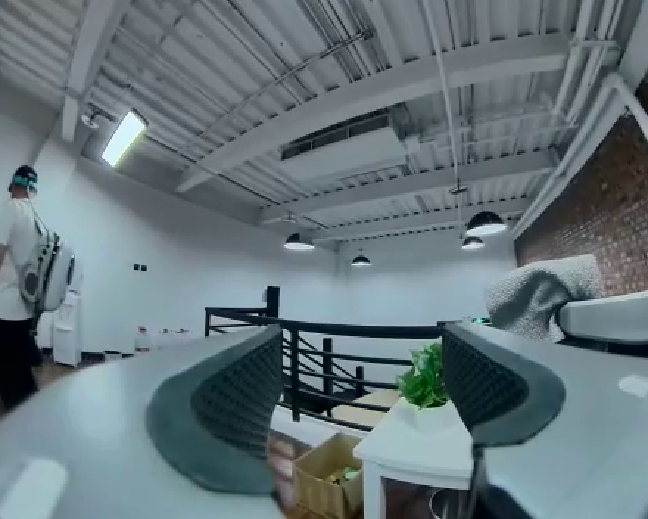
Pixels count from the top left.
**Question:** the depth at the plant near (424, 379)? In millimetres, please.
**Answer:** 593 mm.

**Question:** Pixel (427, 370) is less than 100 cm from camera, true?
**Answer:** Yes.

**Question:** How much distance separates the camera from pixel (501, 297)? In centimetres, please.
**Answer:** 15.5 cm.

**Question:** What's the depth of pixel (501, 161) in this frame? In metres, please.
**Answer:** 2.312 m.

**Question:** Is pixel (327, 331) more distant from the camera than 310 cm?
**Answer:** No.

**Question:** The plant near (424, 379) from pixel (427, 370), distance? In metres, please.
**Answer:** 0.028 m.

